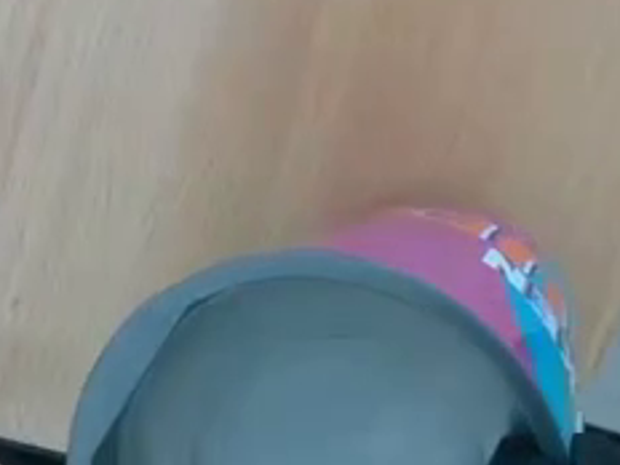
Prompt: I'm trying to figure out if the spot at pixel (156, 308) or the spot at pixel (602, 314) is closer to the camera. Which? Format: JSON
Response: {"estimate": "spot at pixel (156, 308)"}

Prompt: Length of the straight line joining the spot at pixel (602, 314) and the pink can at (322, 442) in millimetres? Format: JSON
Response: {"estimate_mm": 105}

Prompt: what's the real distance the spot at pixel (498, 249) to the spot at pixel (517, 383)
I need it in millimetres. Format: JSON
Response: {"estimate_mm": 52}

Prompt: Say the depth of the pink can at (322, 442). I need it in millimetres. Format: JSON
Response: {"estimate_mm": 117}

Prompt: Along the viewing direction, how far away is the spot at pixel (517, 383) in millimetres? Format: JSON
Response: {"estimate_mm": 98}

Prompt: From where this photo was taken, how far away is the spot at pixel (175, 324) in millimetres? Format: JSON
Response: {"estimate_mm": 112}

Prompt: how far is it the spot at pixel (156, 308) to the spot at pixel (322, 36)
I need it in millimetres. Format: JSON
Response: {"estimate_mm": 88}

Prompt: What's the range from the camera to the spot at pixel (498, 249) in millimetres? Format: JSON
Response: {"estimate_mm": 146}

